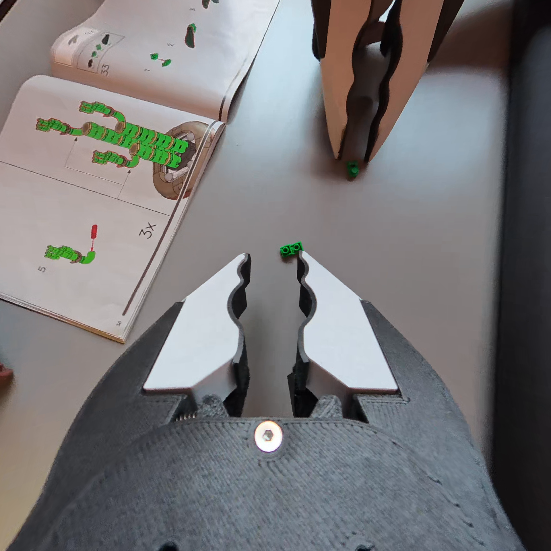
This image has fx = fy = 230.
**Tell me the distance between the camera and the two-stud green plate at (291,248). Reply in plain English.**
I'd estimate 173 mm.

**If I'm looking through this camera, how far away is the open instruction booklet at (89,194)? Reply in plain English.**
188 mm or so.

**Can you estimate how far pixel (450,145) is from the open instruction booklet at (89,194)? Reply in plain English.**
303 mm or so.

